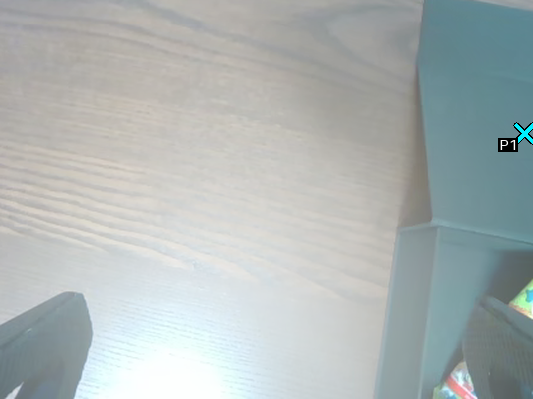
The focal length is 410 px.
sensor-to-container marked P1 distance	36 cm
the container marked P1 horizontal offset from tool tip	right 22 cm
